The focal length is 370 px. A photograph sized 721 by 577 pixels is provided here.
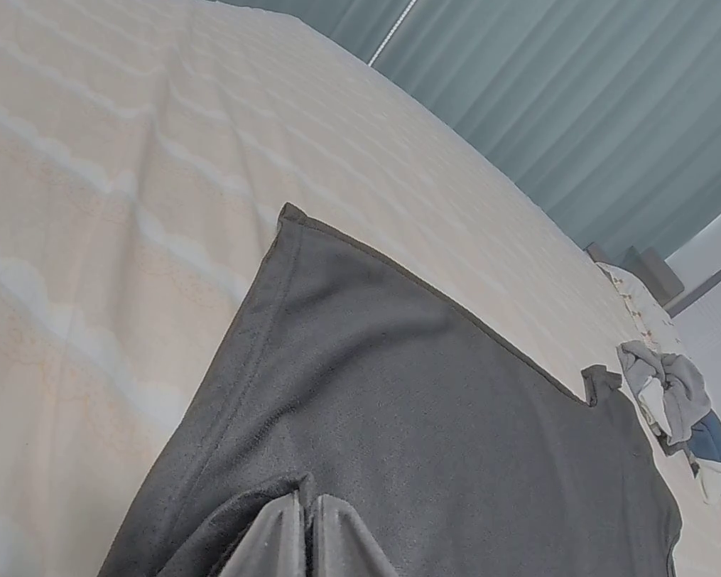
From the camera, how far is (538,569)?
0.17 m

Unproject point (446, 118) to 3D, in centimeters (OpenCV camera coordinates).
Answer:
(37.1, -71.2, 148.4)

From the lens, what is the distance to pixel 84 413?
0.322 feet

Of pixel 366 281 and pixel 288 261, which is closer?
pixel 288 261

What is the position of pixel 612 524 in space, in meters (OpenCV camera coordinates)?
(0.230, 0.199, 0.257)

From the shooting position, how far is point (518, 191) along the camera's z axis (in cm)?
116.9

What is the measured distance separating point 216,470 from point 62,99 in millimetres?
259

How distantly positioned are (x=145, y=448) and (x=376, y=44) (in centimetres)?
163.7

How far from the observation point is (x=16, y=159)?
0.14m

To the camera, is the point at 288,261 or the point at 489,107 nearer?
the point at 288,261

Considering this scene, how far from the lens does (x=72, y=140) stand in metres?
0.17

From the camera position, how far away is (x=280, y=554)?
0.06 meters

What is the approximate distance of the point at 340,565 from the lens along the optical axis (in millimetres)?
60

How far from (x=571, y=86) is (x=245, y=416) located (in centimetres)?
175.9

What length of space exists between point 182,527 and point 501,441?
209 millimetres

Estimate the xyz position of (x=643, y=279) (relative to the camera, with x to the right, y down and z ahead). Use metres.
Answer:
(1.437, -0.065, 1.647)

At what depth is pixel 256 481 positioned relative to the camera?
4.78 inches

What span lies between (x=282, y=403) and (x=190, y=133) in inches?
8.43

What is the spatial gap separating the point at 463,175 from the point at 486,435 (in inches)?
23.80

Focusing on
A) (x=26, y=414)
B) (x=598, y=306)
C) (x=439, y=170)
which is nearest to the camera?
(x=26, y=414)

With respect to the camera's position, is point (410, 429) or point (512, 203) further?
point (512, 203)

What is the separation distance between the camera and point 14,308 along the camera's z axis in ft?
0.33

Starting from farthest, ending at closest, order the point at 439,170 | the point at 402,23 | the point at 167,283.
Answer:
the point at 402,23
the point at 439,170
the point at 167,283
